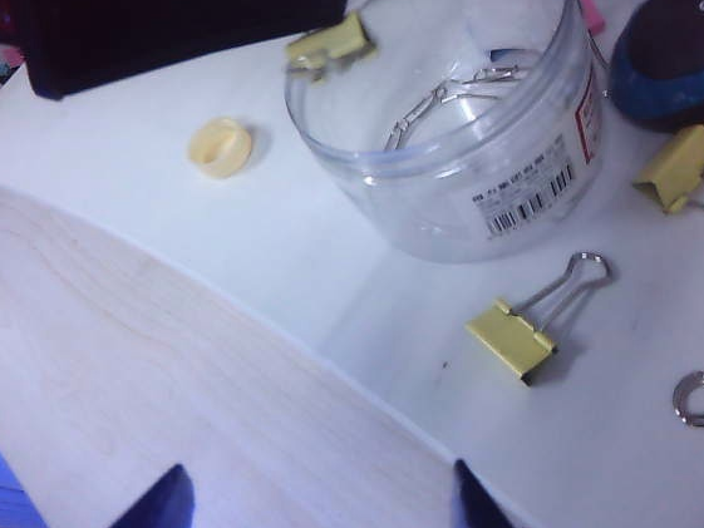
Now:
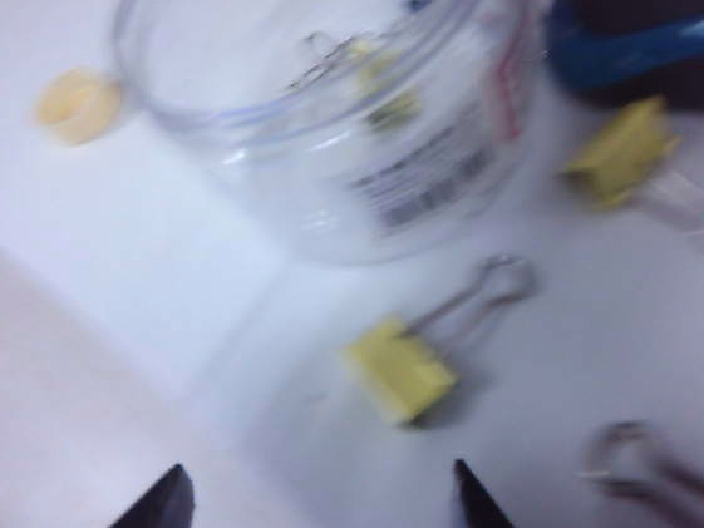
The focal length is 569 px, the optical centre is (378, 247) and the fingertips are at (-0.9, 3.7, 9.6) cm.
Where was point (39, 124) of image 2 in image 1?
[192, 163]
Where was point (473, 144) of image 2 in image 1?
[559, 166]
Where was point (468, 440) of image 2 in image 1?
[571, 392]
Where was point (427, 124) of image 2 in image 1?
[524, 154]
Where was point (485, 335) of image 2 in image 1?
[576, 313]
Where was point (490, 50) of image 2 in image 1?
[571, 95]
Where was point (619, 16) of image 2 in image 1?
[669, 65]
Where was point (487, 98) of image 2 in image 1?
[569, 131]
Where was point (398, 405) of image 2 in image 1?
[510, 368]
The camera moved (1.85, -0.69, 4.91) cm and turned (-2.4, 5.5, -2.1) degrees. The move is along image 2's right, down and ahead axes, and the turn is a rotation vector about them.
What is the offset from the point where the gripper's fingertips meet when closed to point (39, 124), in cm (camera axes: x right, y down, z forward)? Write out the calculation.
Match in image 1: (192, 163)
Lens distortion: small
Without the rotation = (192, 163) rotated by (2.4, -5.5, 2.1) degrees = (132, 127)
Shift in x = 132 − 39 = 93 px
Pixels from centre = 132 − 378 = -246 px
Depth = (focal length × move right − pixels from centre × move ahead) ÷ shift = (569 × 1.85 − (-246) × 4.91) ÷ 93 = (1052.65 − (-1207.86)) ÷ 93 = 2260.51 ÷ 93 = 24.3 cm
Right of the camera = (x − centre x) × depth ÷ focal length = (39 − 378) × 24.3 ÷ 569 = -14.5 cm
Down from the camera = (y − centre y) × depth ÷ focal length = (124 − 247) × 24.3 ÷ 569 = -5.3 cm
Offset = (right, down, depth) − fingertips = (-14.5, -5.3, 24.3) − (-0.9, 3.7, 9.6) = (-13.6, -9.0, 14.7) cm
Between the fingers? no
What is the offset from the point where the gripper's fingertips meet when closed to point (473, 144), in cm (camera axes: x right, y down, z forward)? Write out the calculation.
Match in image 1: (559, 166)
Lens distortion: small, but the shift is too small to rely on once the turn is undone
Depth by eye ≈ 14.5 cm
Right of the camera = (x − centre x) × depth ÷ focal length = (473 − 378) × 14.5 ÷ 569 = 2.4 cm
Down from the camera = (y − centre y) × depth ÷ focal length = (144 − 247) × 14.5 ÷ 569 = -2.6 cm
Offset = (right, down, depth) − fingertips = (2.4, -2.6, 14.5) − (-0.9, 3.7, 9.6) = (3.3, -6.3, 4.9) cm
Between the fingers? no
